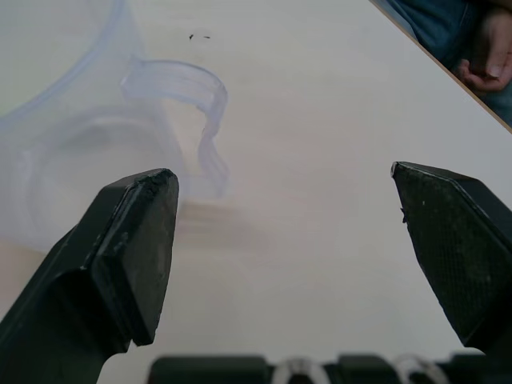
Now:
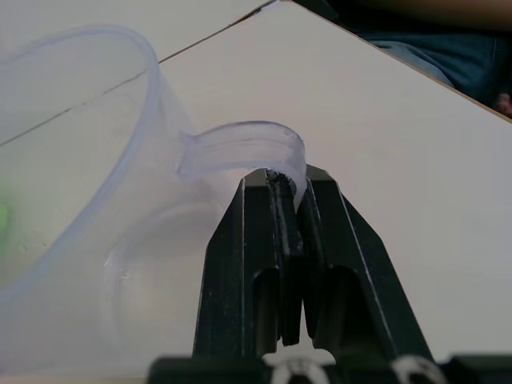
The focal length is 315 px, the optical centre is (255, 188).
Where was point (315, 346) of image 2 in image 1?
on the gripper
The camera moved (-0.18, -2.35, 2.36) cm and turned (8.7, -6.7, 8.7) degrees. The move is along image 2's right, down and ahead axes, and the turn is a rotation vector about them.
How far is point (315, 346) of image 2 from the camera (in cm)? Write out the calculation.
Same point in image 1: it moves with the camera, so can't triangulate
Depth ≈ 6.9 cm
